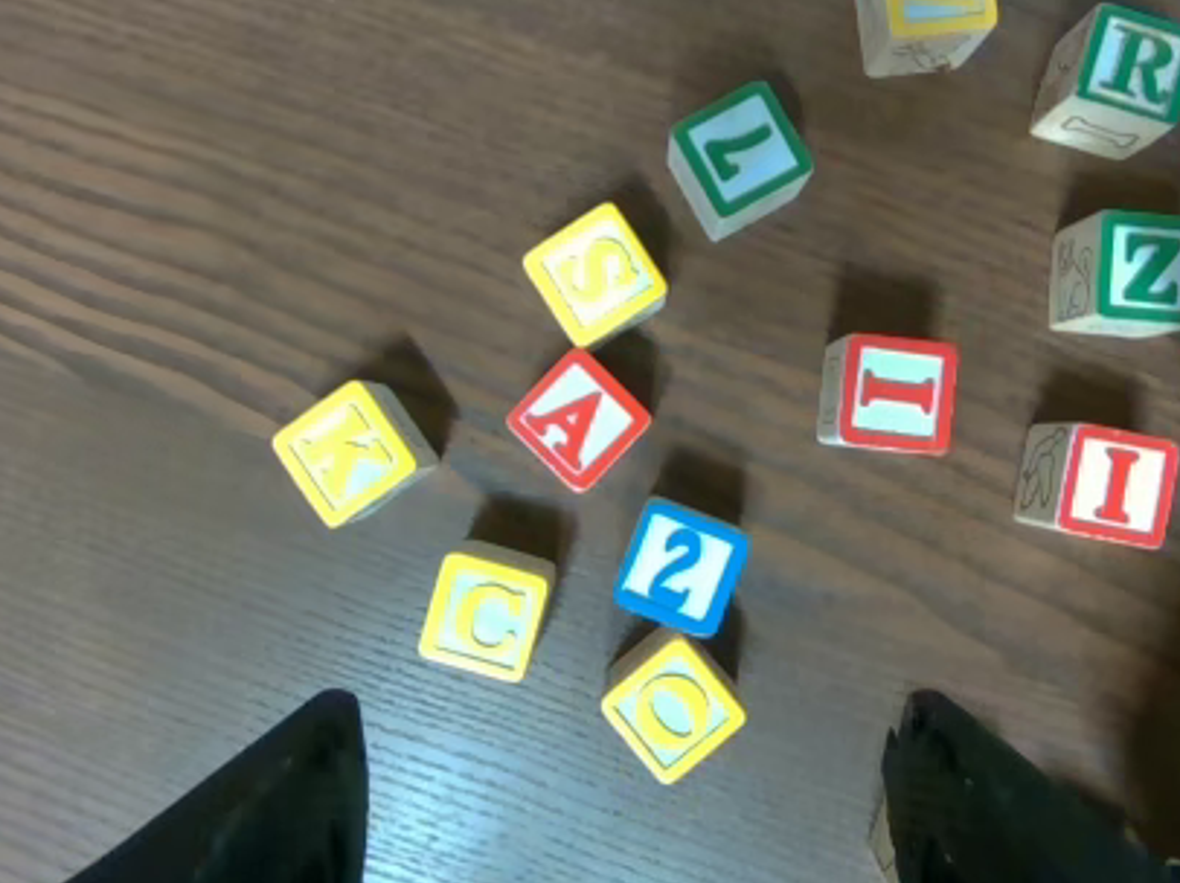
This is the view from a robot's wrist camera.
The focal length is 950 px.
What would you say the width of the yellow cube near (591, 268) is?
3.0 cm or so.
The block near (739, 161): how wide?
3.3 cm, roughly.
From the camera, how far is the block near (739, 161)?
Around 25.7 cm.
